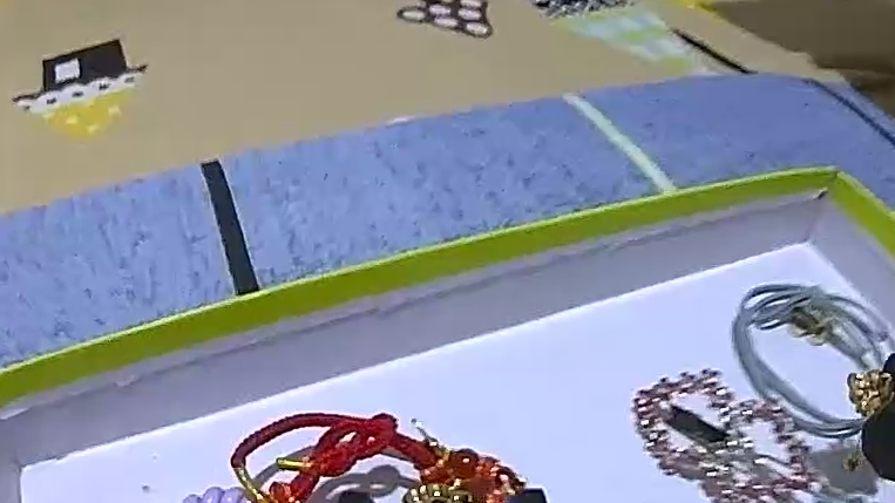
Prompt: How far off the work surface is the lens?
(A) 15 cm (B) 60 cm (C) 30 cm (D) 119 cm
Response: A

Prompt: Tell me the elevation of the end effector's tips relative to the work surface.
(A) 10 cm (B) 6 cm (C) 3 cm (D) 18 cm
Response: C

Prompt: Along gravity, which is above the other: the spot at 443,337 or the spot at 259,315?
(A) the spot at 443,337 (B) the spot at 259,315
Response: B

